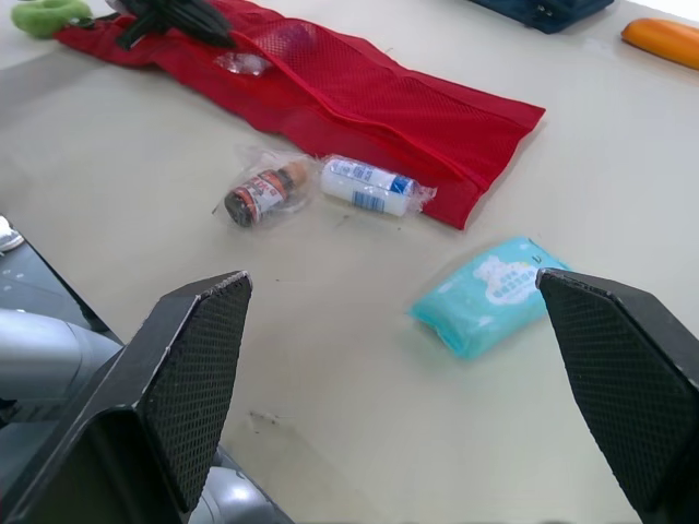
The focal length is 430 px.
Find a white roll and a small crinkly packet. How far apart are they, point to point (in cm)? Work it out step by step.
White roll: pixel (367, 186), depth: about 30.3 cm
Small crinkly packet: pixel (486, 300), depth: about 23.7 cm
Difference in the image plane: about 9.9 cm
Depth difference = 30.3 - 23.7 = 6.6 cm
Total distance = sqrt(difference in the image plane^2 + depth difference^2) = sqrt(9.9^2 + 6.6^2) = 11.9 cm
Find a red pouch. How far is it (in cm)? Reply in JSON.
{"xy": [333, 93], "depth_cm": 38.4}
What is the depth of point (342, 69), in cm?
40.2
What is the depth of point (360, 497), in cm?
19.0
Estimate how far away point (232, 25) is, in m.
0.400
